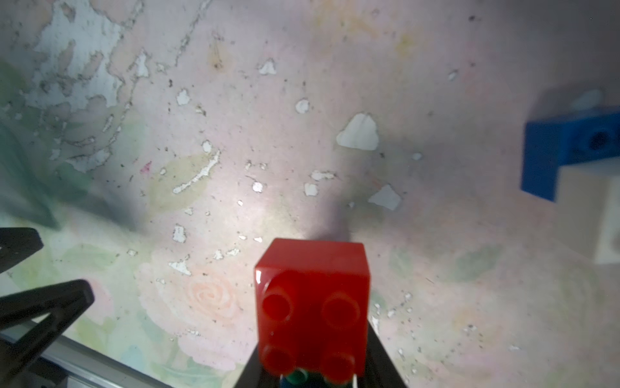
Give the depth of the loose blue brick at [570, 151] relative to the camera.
0.086 meters.
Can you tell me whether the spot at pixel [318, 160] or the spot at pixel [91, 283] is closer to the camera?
The spot at pixel [318, 160].
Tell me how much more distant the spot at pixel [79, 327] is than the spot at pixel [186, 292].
0.025 meters.
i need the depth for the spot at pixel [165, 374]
0.188 meters.
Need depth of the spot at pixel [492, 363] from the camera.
0.146 meters.
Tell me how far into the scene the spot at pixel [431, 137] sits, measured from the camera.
0.109 meters.
